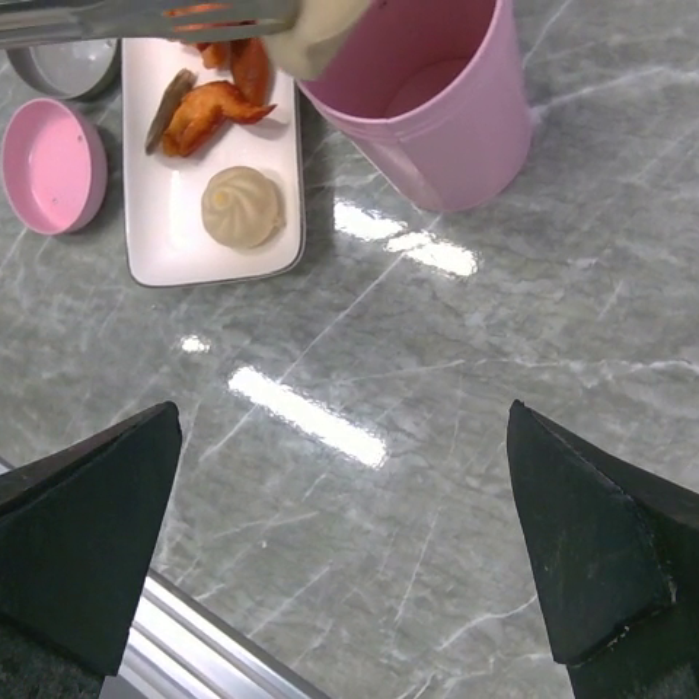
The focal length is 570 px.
<question>how much do we shift the wrist sideways to center the fingers on the white tray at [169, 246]
[inches] Round it.</question>
<answer>left: 6</answer>
<question>In a straight line, how far is the orange-brown food at [214, 102] from the fingertips in inches? Round it. Digits only.</question>
<answer>14</answer>
<question>The pink cup at [423, 86] is on the left or the right of the end effector?</question>
<answer>right</answer>
